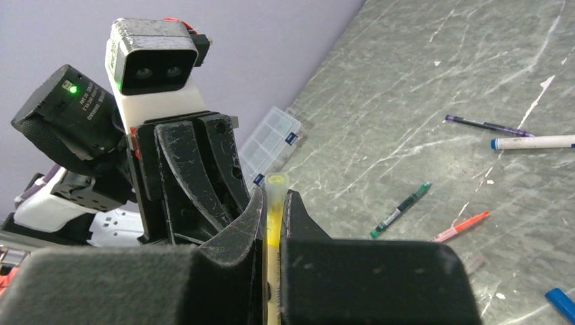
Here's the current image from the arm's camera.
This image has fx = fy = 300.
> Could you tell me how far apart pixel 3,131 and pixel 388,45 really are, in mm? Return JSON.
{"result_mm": 771}
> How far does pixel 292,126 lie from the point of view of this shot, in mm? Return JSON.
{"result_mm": 671}
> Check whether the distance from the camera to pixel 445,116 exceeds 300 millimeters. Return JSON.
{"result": true}
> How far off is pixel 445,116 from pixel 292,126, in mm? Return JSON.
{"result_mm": 315}
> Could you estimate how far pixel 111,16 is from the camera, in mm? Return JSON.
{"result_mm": 541}
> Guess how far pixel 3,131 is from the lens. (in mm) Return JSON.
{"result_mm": 521}
